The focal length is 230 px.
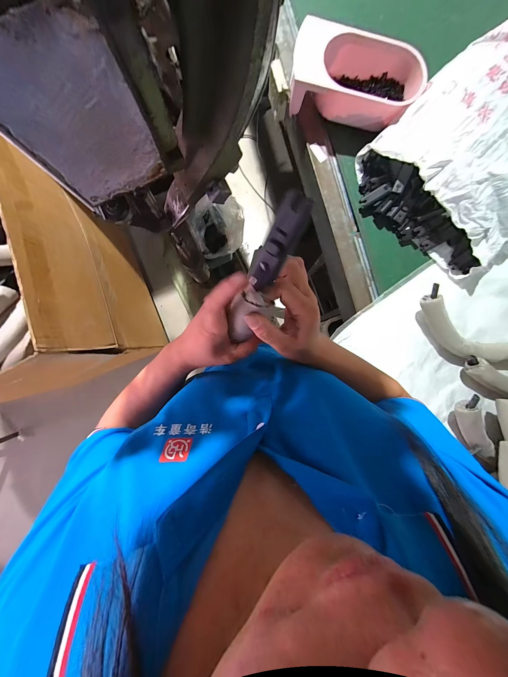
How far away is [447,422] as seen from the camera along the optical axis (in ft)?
1.961

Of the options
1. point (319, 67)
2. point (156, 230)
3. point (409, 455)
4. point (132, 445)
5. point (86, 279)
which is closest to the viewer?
point (409, 455)

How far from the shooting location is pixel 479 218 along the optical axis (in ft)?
1.702

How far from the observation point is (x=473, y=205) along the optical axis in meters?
0.511

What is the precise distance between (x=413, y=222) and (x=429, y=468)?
62.3 cm

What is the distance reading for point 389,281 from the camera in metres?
0.604

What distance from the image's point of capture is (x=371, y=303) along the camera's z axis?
1.922ft

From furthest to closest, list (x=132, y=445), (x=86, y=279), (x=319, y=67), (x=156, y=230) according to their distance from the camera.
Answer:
1. (x=86, y=279)
2. (x=319, y=67)
3. (x=156, y=230)
4. (x=132, y=445)

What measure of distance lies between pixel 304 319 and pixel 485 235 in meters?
0.611

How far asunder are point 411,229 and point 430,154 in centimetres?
15.1

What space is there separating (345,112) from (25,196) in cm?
86.7

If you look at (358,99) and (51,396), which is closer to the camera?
(358,99)

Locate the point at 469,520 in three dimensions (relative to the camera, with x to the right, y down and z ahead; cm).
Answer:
(14.7, 12.4, 15.9)

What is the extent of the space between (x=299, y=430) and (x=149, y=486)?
13.9 cm

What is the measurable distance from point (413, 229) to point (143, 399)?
719 mm

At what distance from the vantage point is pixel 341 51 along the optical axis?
1.886 ft

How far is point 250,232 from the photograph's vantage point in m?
1.605

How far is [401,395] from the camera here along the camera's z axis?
1.185 ft

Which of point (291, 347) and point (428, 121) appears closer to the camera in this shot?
point (291, 347)

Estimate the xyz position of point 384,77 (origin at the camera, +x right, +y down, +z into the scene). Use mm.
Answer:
(322, -647, 579)

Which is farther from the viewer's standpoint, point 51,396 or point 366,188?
point 51,396

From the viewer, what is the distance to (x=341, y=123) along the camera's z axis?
0.620 metres

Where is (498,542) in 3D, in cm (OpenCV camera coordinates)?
(15.7, 13.0, 14.9)
